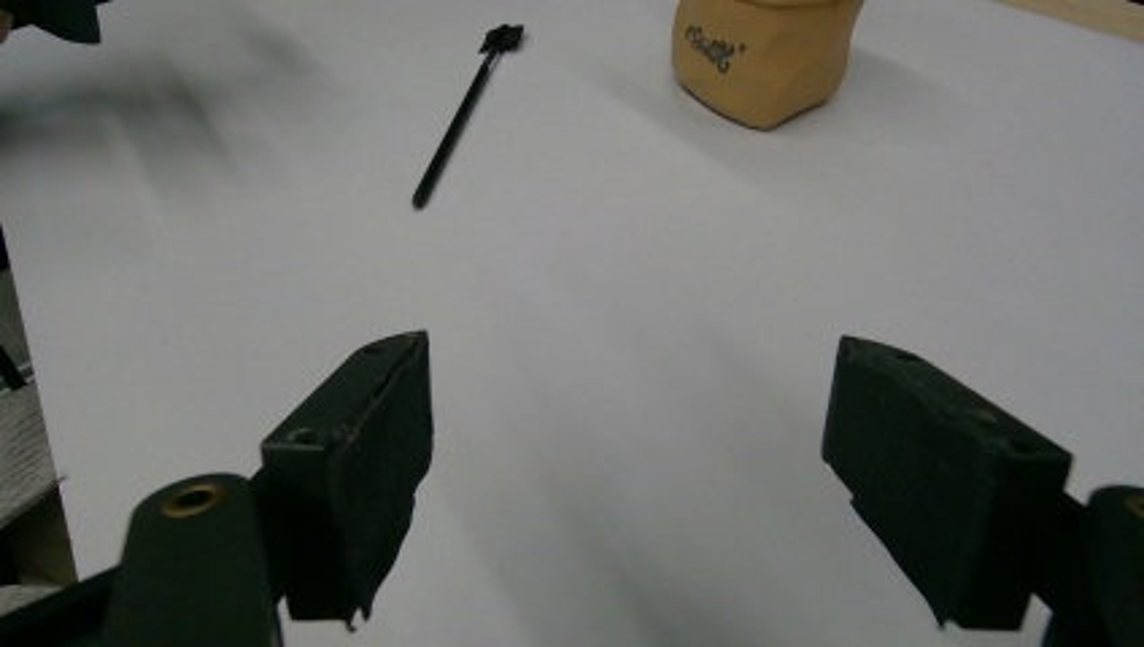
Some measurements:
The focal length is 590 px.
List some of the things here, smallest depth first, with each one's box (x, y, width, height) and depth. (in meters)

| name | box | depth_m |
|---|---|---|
| tan pot | [672, 0, 191, 129] | 0.252 |
| black stick | [413, 24, 110, 186] | 0.343 |

